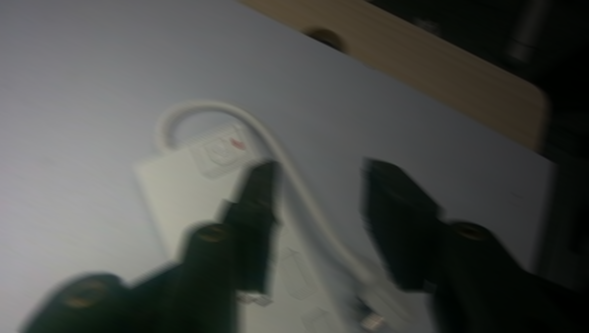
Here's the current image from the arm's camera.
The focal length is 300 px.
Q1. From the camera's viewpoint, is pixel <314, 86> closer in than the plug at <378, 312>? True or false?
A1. false

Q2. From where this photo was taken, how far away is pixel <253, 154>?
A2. 22.7 centimetres

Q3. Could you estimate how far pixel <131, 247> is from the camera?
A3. 22.3 centimetres

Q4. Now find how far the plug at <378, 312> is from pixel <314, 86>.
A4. 19.1 centimetres

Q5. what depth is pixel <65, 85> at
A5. 25.5 centimetres

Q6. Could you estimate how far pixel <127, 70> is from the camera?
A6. 26.5 centimetres

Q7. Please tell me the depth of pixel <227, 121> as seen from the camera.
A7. 25.9 centimetres

